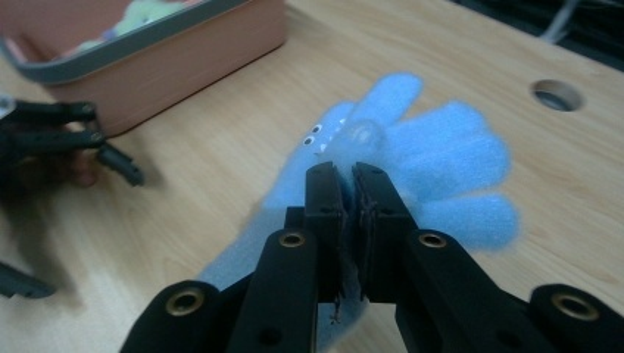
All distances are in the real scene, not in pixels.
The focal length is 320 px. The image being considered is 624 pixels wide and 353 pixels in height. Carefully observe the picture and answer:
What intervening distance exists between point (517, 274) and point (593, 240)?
71mm

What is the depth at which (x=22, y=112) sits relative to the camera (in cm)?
21.3

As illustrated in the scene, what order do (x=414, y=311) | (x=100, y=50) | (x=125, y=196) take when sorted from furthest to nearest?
1. (x=125, y=196)
2. (x=100, y=50)
3. (x=414, y=311)

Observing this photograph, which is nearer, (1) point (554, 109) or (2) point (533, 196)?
(2) point (533, 196)

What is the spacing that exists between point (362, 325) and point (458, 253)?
0.541ft

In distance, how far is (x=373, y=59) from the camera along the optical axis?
14.62 inches

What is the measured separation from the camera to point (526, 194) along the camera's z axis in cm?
26.5

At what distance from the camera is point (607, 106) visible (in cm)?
32.2

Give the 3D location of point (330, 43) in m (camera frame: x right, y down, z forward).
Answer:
(0.023, -0.162, 0.390)

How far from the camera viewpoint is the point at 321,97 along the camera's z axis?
33.5cm

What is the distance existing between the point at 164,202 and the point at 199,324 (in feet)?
0.780

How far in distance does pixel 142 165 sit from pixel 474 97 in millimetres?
335

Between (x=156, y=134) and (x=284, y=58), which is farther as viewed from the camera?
(x=284, y=58)

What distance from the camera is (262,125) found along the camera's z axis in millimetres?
313

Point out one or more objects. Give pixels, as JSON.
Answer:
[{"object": "blue glove", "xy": [434, 158]}]

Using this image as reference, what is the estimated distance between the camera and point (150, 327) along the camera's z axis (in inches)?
2.04

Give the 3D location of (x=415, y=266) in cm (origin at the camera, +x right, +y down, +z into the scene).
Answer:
(2.2, 1.9, 6.6)

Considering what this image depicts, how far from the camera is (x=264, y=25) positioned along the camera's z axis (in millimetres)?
345
